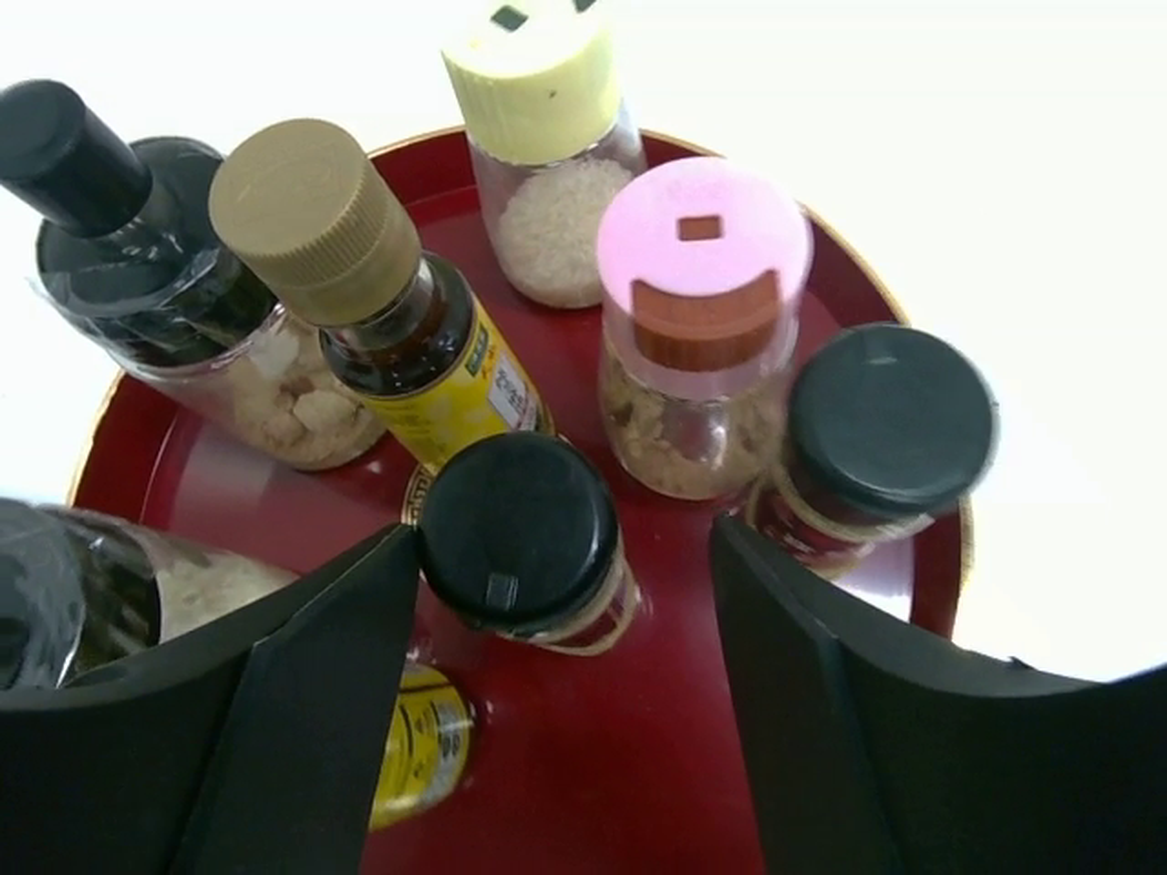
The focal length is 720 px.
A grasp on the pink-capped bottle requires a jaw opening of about 0.045 m.
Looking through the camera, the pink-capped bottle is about 0.155 m away.
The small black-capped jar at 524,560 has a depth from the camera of 0.136 m.
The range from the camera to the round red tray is 0.225 m.
